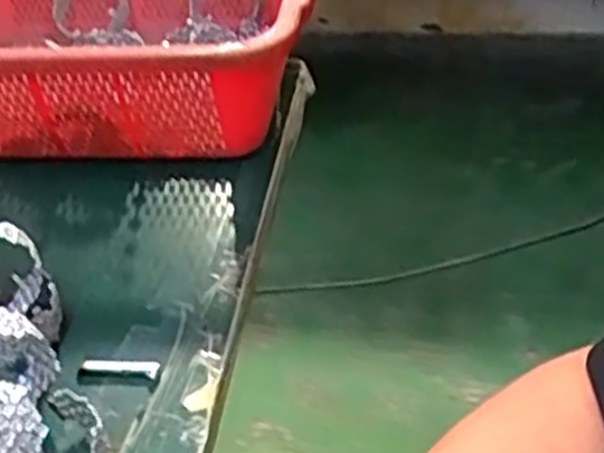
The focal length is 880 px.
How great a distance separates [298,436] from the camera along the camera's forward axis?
1290 mm

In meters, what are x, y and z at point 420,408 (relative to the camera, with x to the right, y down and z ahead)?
(0.174, 0.270, 1.315)

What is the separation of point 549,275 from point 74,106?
3.528ft

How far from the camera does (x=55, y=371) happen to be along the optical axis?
0.43m

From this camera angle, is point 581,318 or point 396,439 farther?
point 581,318

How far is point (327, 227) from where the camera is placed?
1.57m

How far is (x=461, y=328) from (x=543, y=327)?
0.15m

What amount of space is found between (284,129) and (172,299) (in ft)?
0.58

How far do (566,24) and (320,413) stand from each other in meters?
1.12

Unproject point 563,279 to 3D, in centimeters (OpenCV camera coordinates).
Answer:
(43.4, 8.7, 147.6)

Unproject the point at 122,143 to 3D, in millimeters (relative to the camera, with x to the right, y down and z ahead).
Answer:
(-119, -55, 574)

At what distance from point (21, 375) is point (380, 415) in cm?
94.5

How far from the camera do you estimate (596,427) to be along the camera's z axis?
12.48 inches

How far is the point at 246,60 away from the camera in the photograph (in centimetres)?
50.0

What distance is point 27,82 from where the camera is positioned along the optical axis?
53.5 cm

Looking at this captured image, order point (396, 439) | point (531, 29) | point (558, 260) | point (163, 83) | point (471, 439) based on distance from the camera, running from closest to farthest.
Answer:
point (471, 439)
point (163, 83)
point (396, 439)
point (558, 260)
point (531, 29)

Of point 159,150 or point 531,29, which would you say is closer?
point 159,150

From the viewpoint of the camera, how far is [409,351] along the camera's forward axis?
4.513ft

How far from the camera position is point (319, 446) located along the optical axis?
4.214 feet

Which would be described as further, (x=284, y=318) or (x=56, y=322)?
(x=284, y=318)

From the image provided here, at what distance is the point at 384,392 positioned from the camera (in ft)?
4.42

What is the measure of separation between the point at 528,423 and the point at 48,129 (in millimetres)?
381

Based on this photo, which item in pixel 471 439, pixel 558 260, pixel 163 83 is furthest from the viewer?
pixel 558 260
